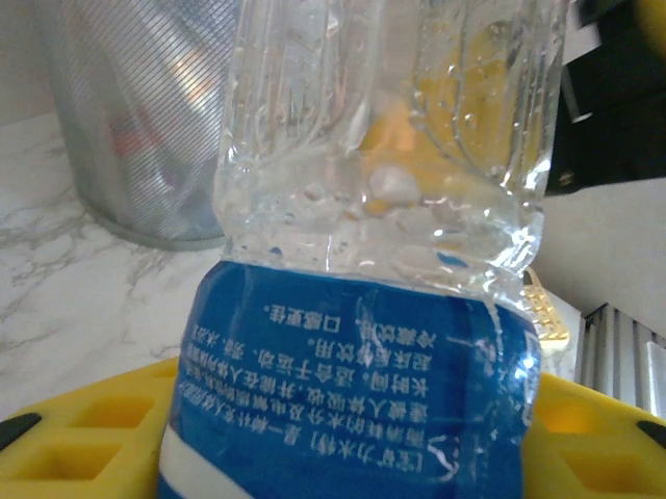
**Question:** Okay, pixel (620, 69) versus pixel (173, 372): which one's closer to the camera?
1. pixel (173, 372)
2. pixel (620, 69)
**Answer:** 1

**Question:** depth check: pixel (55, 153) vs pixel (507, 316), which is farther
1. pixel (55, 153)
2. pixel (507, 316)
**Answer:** 1

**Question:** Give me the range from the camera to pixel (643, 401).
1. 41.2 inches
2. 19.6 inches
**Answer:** 2

